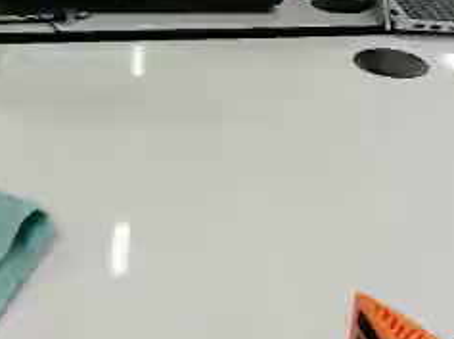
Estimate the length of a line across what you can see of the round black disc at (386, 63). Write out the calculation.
Actual span ≈ 9.2 cm
Opposite edges: (353, 63), (426, 63)
Span in pixels = 426 − 353 = 73 px
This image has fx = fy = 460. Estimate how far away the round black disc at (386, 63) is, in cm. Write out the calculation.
Depth = focal length × actual span / span in pixels = 460 × 9.2 / 73 = 58.0 cm
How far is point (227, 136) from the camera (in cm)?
44.9
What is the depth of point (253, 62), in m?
0.591
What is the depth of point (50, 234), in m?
0.340
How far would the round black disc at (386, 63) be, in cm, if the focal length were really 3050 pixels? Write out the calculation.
Depth = focal length × actual span / span in pixels = 3050 × 9.2 / 73 = 384.4 cm
